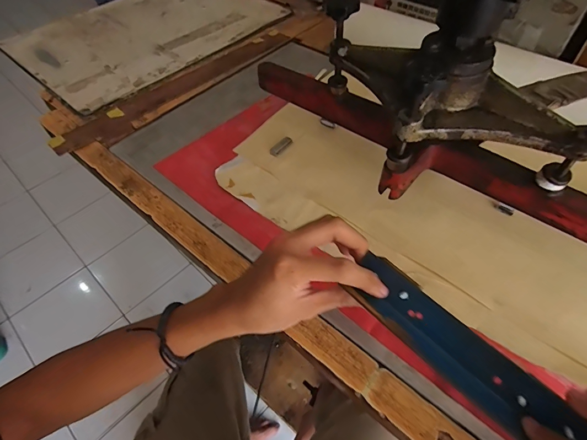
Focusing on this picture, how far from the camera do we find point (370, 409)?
0.30 m

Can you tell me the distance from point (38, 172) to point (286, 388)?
5.362ft

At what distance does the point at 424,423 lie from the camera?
290 millimetres

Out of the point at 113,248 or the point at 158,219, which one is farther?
the point at 113,248

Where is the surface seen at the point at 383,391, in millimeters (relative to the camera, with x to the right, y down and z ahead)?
(78, 149, 308)

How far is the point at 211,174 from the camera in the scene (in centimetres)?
46.0

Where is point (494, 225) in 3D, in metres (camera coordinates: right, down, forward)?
(0.230, 0.007, 0.404)

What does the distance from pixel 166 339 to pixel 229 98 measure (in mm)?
406

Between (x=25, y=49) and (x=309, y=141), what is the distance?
2.031 ft

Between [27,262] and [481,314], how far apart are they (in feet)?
5.56

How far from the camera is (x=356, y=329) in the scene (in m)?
0.34

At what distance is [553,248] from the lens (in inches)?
15.01

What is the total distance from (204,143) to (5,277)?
1.41 metres

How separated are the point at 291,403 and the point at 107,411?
577mm

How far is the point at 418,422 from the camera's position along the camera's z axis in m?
0.29

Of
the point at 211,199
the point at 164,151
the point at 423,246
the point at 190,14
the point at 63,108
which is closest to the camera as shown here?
the point at 423,246

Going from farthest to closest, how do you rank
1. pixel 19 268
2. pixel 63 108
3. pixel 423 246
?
pixel 19 268 > pixel 63 108 > pixel 423 246

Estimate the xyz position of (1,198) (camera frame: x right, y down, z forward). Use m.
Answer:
(-1.385, -0.101, 1.679)

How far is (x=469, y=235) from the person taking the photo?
0.40 m

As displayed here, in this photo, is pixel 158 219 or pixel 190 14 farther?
pixel 190 14

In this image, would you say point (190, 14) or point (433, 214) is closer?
point (433, 214)

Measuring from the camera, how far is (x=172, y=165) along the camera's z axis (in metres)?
0.48

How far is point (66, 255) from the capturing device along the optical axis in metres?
1.47
